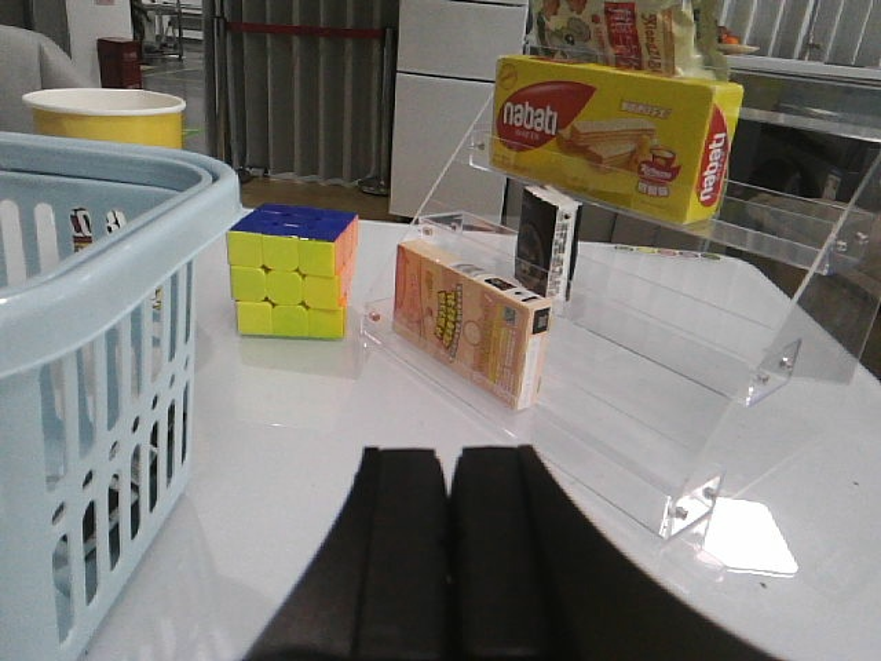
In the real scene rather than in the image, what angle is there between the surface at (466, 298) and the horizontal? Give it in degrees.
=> 90
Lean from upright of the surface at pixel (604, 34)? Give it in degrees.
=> 27
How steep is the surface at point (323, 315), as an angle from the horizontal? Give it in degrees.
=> 86
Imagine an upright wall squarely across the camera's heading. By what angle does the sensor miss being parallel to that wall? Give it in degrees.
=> 25
